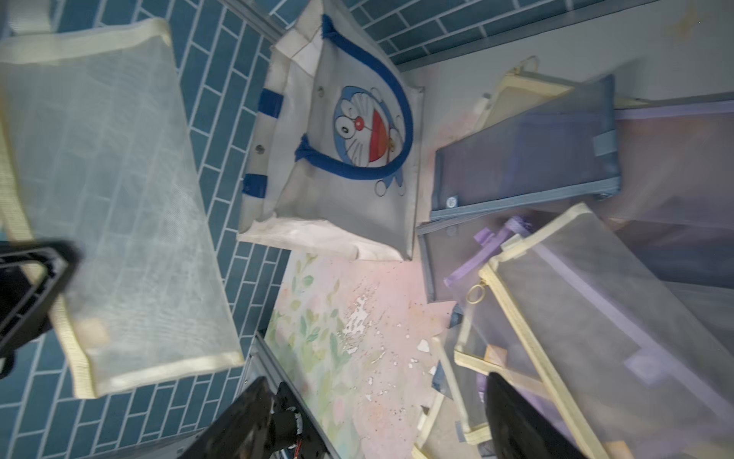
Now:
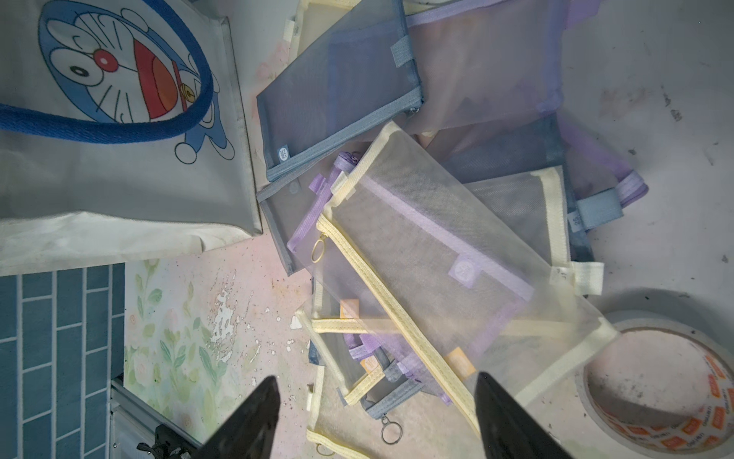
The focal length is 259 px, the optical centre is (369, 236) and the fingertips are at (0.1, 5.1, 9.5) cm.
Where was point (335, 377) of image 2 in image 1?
[458, 411]
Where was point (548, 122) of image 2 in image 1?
out of view
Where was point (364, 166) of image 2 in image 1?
[542, 235]
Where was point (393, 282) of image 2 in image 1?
[552, 348]
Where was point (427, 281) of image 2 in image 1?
[595, 361]
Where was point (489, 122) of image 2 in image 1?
[705, 228]
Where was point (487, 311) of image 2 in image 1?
[670, 418]
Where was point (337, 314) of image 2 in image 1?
[481, 356]
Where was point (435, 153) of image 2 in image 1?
[627, 242]
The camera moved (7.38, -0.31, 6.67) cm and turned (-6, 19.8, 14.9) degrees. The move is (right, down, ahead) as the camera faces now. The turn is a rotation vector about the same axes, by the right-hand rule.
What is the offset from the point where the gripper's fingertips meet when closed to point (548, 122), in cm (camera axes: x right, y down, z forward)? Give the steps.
In image 1: out of view, so can't triangulate
Depth by eye ≈ 18.7 cm
Right of the camera ≈ 12.9 cm
Down from the camera ≈ -7.7 cm
From the fingertips = (right, down, depth) - fingertips = (12.9, -7.7, 18.7) - (0.1, 5.1, 9.5) = (12.8, -12.8, 9.2) cm
Is that point where the fingertips would close? no
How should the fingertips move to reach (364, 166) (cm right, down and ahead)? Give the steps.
In image 1: (542, 235)
Lens distortion: small
Corrected for the turn = (542, 235) rotated by (6, -19.8, -14.9) degrees = (427, 182)
Disparity in x = 427 - 364 = 63 px
Pixels from centre = 427 - 369 = 58 px
Depth = (focal length · move right - pixels from centre · move ahead) / disparity = (259 · 7.38 - 58 · 6.67) / 63 = (1911.42 - 386.86) / 63 = 1524.56 / 63 = 24.2 cm
Right of the camera ≈ -0.5 cm
Down from the camera ≈ -6.1 cm
From the fingertips = (right, down, depth) - fingertips = (-0.5, -6.1, 24.2) - (0.1, 5.1, 9.5) = (-0.6, -11.2, 14.7) cm
Is that point where the fingertips would close? no
